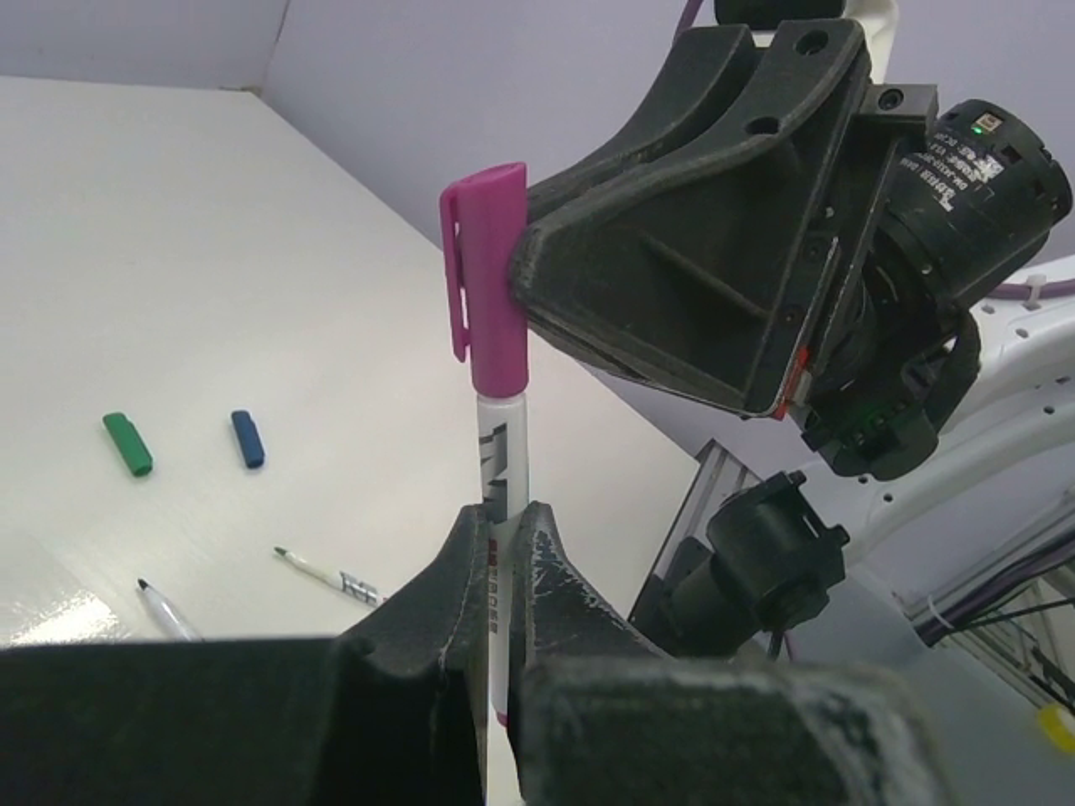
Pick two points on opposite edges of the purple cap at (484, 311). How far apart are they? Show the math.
Real size ≈ 4.1 cm
Endpoints: (483, 172), (485, 395)
Apparent size = √((485 - 483)² + (395 - 172)²) = 223 px
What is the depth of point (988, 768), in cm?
60.4
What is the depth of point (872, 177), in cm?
17.8
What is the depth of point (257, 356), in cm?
48.6
